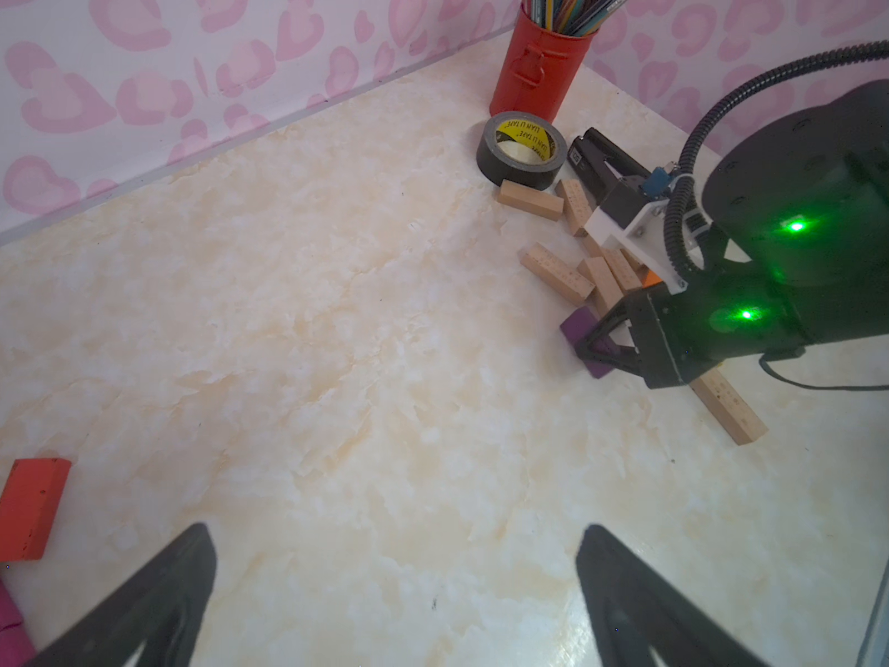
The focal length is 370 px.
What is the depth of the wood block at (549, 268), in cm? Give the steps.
Physical size ≈ 7.3 cm
Edge pixels: (528, 251), (586, 297)
Size in pixels = √((586 − 528)² + (297 − 251)²) = 74 px
Depth = focal length × physical size ÷ size in pixels = 370 × 7.3 ÷ 74 = 36.5 cm
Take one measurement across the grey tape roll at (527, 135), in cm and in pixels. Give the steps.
Physical size ≈ 9.9 cm
Edge pixels: (481, 140), (562, 164)
Size in pixels = √((562 − 481)² + (164 − 140)²) = 84 px
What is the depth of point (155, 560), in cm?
8.1
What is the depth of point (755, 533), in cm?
30.8
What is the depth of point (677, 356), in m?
0.25
